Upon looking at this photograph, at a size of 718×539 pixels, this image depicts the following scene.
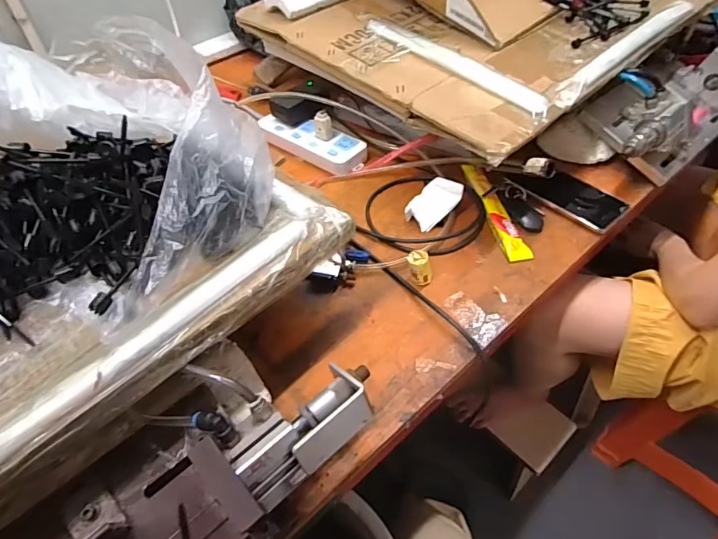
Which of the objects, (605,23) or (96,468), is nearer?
(96,468)

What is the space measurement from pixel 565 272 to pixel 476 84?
0.915ft

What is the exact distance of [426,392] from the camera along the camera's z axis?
46.4cm

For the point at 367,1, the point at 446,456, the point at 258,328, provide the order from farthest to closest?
the point at 446,456 > the point at 367,1 > the point at 258,328

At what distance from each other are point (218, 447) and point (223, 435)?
10 millimetres

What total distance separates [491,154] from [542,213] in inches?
5.94

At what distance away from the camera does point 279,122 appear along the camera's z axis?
2.543 feet

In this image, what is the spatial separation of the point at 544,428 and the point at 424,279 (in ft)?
2.147

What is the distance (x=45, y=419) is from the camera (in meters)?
0.311

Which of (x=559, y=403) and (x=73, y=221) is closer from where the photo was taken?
(x=73, y=221)

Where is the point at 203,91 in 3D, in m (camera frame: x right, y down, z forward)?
(-0.136, -0.155, 0.386)

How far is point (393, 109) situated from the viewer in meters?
0.613

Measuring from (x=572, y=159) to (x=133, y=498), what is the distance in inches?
27.90

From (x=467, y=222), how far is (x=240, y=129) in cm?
33.4

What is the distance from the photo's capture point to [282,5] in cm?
74.2

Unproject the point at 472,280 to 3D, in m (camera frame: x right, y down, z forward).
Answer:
(0.142, 0.014, 0.554)

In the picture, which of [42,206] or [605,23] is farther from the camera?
[605,23]

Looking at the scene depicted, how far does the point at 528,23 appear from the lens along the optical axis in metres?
0.690

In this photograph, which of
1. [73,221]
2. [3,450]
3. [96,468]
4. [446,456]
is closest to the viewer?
[3,450]

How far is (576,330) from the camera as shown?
64.5 centimetres

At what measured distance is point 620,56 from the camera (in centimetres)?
61.2

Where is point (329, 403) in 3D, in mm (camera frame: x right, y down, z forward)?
(-25, 117, 386)

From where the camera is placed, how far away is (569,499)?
3.307 ft
